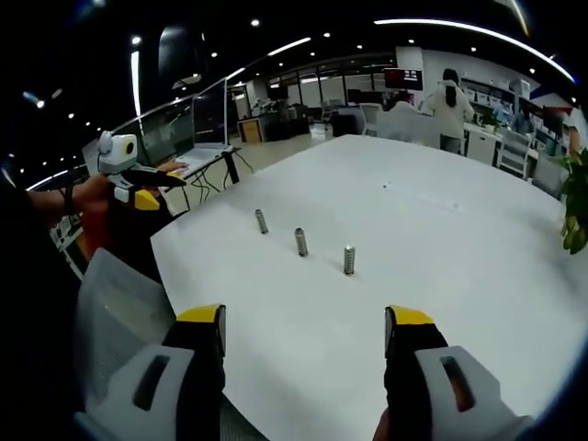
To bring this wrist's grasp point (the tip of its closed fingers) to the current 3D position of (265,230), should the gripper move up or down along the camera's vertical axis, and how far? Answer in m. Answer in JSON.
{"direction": "up", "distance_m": 0.049}

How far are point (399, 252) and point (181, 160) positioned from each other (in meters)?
0.780

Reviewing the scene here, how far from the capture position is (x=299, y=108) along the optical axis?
191.26 inches

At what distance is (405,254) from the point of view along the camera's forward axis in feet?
1.019

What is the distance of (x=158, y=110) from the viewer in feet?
12.565

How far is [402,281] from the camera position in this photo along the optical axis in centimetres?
26.9

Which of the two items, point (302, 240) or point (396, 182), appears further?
point (396, 182)

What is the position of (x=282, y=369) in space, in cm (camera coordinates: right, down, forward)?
(-2.4, 18.2, 19.3)

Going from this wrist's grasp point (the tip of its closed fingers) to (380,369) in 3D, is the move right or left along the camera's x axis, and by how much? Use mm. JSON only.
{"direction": "right", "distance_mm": 92}

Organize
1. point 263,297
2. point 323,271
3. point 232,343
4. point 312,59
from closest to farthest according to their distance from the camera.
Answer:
point 232,343, point 263,297, point 323,271, point 312,59

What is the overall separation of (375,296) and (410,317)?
0.644 ft

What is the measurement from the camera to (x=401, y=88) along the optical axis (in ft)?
7.453

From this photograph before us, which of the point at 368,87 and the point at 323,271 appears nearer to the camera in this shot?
the point at 323,271

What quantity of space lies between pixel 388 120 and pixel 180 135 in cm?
580.4

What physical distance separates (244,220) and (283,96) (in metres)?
5.726

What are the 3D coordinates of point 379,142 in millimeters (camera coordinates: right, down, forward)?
(416, -432, 909)

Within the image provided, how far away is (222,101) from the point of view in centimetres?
48.3

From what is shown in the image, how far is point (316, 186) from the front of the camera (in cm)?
57.3

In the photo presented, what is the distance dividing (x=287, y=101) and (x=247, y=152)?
2.263 m

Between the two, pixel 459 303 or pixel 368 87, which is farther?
pixel 368 87

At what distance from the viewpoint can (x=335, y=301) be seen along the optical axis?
0.872ft

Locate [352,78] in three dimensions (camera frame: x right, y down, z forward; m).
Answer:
(1.505, -4.314, 4.428)

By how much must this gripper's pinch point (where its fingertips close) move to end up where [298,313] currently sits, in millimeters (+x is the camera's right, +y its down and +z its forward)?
(-9, 67, 134)

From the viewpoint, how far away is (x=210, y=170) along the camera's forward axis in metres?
3.627

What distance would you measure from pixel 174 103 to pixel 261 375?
6572mm

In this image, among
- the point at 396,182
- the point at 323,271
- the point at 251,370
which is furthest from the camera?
the point at 396,182

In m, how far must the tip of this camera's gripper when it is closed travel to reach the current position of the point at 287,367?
0.138
